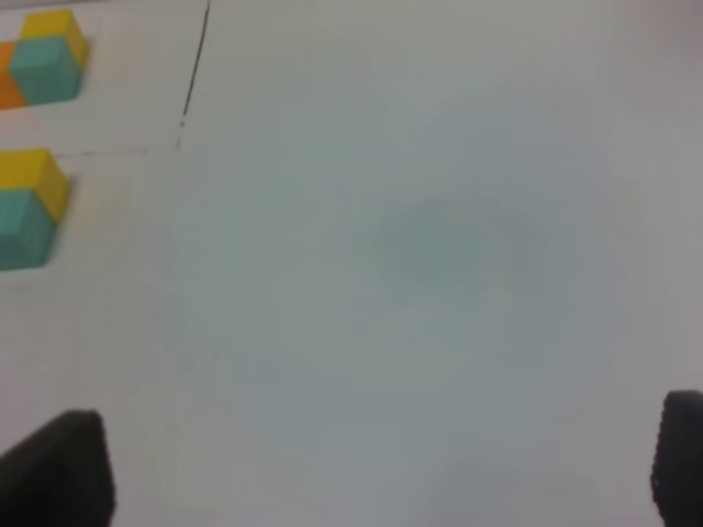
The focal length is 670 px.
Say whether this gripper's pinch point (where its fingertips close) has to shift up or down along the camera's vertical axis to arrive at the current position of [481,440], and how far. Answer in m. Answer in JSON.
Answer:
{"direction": "down", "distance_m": 0.062}

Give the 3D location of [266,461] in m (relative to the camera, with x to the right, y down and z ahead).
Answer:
(-0.046, 0.103, 0.349)

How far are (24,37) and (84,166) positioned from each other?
135mm

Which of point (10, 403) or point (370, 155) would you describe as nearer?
point (10, 403)

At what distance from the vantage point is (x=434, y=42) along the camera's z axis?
0.57 metres

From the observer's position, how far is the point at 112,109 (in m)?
0.53

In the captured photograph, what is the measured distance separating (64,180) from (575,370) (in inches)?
14.12

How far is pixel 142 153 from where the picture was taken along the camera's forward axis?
49.8cm

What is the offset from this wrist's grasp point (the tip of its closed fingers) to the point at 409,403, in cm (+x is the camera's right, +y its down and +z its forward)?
(2.8, 4.6, 24.6)

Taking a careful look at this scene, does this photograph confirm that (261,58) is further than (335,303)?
Yes

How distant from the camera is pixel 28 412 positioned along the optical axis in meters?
0.37

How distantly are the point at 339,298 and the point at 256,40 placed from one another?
0.928 feet

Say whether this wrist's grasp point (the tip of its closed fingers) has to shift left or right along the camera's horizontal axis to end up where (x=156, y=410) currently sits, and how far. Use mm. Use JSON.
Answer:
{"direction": "left", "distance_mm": 111}

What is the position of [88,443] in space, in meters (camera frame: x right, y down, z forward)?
(-0.044, 0.029, 0.111)

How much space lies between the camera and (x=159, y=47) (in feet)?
1.90

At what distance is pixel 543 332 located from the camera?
389 mm

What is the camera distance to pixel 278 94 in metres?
0.53

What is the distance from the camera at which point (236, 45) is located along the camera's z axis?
576mm

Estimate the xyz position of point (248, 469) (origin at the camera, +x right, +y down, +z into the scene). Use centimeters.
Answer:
(-5.4, 10.6, 34.7)

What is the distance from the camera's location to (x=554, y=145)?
1.590ft

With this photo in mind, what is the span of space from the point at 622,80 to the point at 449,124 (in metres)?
0.14

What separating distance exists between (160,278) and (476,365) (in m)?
0.20

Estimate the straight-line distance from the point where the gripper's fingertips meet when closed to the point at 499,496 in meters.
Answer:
0.24

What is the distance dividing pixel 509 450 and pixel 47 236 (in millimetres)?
318

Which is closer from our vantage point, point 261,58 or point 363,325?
point 363,325
